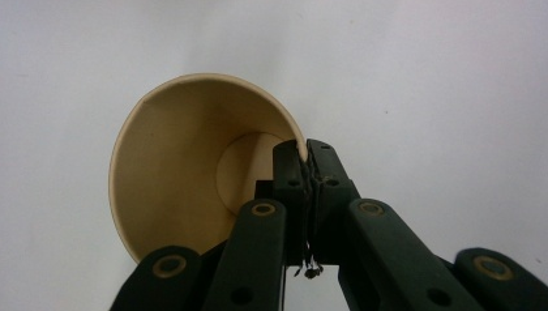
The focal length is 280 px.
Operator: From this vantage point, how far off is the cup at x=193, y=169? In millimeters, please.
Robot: 165 millimeters from the camera.
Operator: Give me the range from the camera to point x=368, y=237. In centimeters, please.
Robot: It's 6 centimeters away.
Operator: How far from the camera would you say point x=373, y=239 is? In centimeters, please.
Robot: Roughly 6 centimeters.
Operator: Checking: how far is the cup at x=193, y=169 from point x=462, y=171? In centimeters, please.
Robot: Somewhere around 16 centimeters.
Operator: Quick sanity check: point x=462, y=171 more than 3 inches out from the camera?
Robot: Yes
